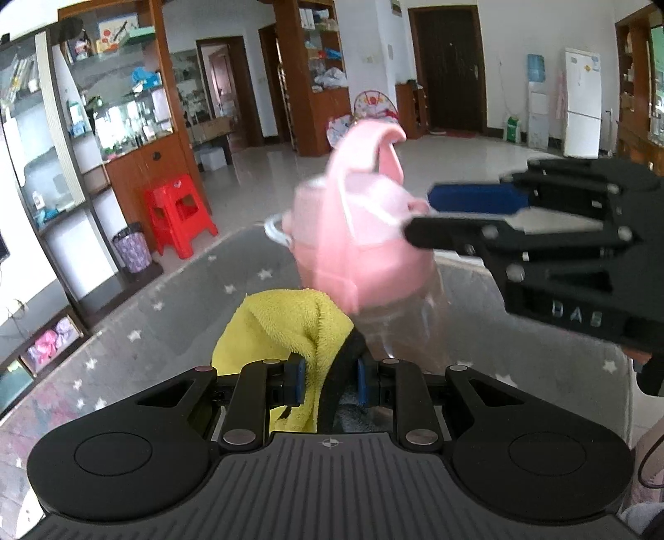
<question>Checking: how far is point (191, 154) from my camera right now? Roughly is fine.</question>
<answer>220 cm.</answer>
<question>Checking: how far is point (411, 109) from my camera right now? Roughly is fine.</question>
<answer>319 cm.</answer>
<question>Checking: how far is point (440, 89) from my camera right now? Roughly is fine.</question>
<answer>337 cm.</answer>
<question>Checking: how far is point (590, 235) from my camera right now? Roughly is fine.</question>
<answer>9 cm.</answer>
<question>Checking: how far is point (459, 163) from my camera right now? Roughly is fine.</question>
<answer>268 cm.</answer>
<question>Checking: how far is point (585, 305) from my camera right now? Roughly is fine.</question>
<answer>8 cm.</answer>
